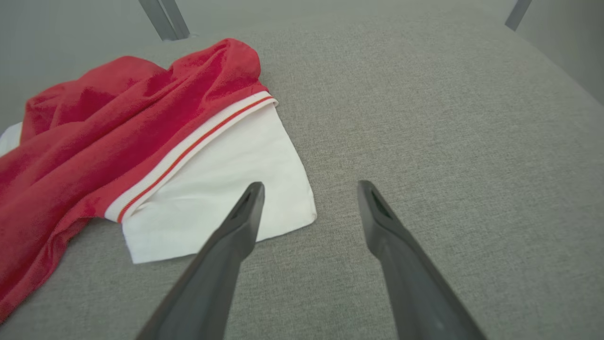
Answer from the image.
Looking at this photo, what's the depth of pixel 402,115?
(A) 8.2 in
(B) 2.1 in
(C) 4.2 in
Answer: A
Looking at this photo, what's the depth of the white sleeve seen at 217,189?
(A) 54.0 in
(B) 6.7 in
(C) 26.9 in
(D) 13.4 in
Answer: B
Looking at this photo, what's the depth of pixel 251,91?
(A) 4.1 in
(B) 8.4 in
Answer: B
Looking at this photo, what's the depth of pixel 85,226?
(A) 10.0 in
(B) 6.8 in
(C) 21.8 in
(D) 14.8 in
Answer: B
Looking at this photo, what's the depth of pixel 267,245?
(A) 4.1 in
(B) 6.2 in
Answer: B
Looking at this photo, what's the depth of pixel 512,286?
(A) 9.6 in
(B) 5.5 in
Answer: B
